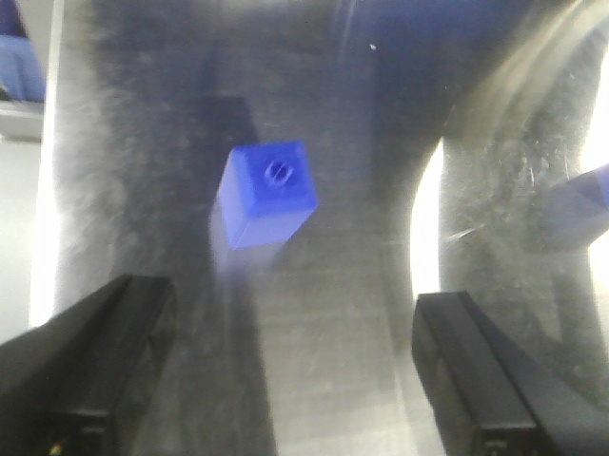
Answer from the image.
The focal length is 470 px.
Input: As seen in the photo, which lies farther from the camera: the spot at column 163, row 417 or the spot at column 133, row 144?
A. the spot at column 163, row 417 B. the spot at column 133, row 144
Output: B
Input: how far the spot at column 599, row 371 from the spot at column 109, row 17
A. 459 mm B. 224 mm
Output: A
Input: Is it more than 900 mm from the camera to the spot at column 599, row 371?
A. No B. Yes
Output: A
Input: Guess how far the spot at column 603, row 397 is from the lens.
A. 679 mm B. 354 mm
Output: B
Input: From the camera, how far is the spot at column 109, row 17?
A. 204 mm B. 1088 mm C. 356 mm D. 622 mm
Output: C
